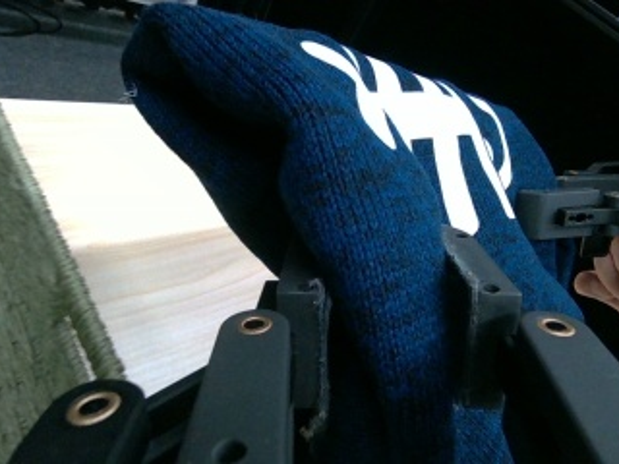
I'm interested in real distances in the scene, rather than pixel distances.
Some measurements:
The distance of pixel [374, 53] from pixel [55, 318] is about 151.8 centimetres.
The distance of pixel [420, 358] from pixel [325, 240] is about 2.9 centimetres.
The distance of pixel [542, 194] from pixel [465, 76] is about 125.1 centimetres.
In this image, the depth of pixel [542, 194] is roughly 19.3 centimetres.
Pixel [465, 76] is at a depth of 128.7 centimetres.
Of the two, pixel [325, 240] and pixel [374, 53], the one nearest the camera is pixel [325, 240].
